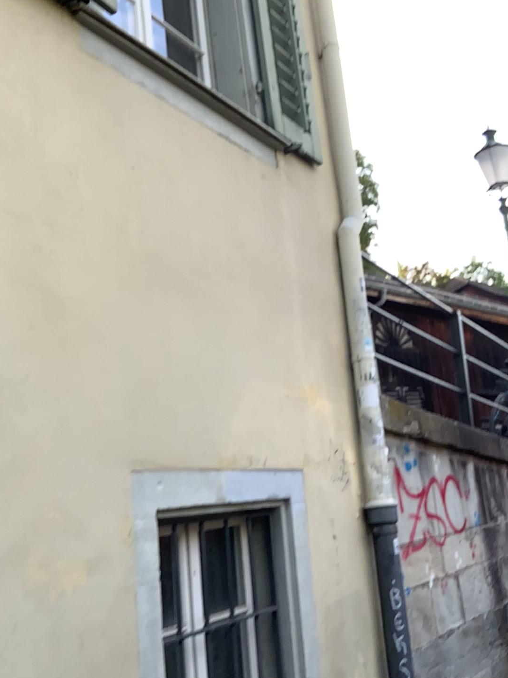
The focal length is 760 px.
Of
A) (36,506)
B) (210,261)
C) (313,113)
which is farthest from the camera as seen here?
(313,113)

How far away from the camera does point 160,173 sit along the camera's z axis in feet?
8.75

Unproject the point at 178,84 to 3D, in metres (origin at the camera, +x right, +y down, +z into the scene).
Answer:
(-0.28, -0.94, 2.83)

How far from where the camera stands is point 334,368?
349 centimetres

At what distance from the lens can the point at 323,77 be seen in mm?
3957

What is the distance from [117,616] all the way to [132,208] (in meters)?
1.24

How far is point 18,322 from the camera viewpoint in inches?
78.2

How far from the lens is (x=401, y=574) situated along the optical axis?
3537mm

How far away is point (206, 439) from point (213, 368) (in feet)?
0.86

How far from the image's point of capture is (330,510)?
3193mm

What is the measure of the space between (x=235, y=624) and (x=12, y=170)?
1.76 meters

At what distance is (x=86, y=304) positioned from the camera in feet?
7.26

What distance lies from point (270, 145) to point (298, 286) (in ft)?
2.13

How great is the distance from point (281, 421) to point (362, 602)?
88cm

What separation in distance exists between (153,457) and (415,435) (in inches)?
90.4

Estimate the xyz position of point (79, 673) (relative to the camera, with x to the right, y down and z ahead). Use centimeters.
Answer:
(-44, 84, 194)

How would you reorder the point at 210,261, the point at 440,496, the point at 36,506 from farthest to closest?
1. the point at 440,496
2. the point at 210,261
3. the point at 36,506

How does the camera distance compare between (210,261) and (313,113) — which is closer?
(210,261)

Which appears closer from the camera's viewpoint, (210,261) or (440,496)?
(210,261)

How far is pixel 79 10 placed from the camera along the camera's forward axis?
95.0 inches

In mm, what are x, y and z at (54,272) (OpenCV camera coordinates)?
(-553, -183, 2129)

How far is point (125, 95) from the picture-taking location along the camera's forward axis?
2578 mm
